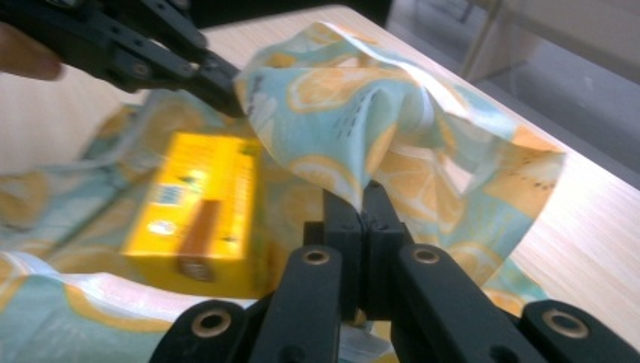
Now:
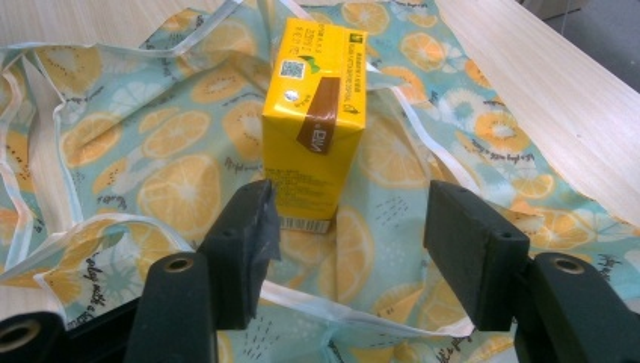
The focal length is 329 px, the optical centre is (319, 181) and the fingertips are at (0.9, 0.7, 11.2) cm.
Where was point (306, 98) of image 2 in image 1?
[179, 228]
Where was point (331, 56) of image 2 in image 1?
[216, 174]
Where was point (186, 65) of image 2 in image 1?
[126, 169]
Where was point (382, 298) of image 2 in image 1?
out of view
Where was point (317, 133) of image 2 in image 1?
[193, 267]
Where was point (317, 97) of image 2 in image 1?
[192, 227]
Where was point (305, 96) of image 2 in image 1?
[179, 225]
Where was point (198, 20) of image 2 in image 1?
[134, 117]
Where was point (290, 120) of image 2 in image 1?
[159, 257]
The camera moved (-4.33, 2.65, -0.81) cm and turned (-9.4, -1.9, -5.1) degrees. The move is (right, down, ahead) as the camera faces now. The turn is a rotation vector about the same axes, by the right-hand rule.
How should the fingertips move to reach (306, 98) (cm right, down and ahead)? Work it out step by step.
Same point in image 1: (179, 228)
Lens distortion: small
With the camera's turn undone = (179, 228) rotated by (9.4, 1.9, 5.1) degrees = (191, 162)
Shift in x = 191 - 306 = -115 px
Pixels from centre = 191 - 319 = -128 px
Depth = (focal length * move right - pixels from centre * move ahead) / shift = (329 * (-4.33) - (-128) * (-0.81)) / (-115) = (-1424.57 - 103.68) / (-115) = -1528.25 / (-115) = 13.3 cm
Right of the camera = (x - centre x) * depth / focal length = (306 - 319) * 13.3 / 329 = -0.5 cm
Down from the camera = (y - centre y) * depth / focal length = (98 - 181) * 13.3 / 329 = -3.4 cm
Offset = (right, down, depth) - fingertips = (-0.5, -3.4, 13.3) - (0.9, 0.7, 11.2) = (-1.4, -4.1, 2.1) cm
Between the fingers? no
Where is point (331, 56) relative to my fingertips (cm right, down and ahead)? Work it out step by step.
Same point in image 1: (216, 174)
Lens distortion: small
With the camera's turn undone = (216, 174) rotated by (9.4, 1.9, 5.1) degrees = (229, 111)
Shift in x = 229 - 331 = -102 px
Pixels from centre = 229 - 319 = -90 px
Depth = (focal length * move right - pixels from centre * move ahead) / shift = (329 * (-4.33) - (-90) * (-0.81)) / (-102) = (-1424.57 - 72.9) / (-102) = -1497.47 / (-102) = 14.7 cm
Right of the camera = (x - centre x) * depth / focal length = (331 - 319) * 14.7 / 329 = 0.5 cm
Down from the camera = (y - centre y) * depth / focal length = (56 - 181) * 14.7 / 329 = -5.6 cm
Offset = (right, down, depth) - fingertips = (0.5, -5.6, 14.7) - (0.9, 0.7, 11.2) = (-0.4, -6.3, 3.5) cm
Between the fingers? no
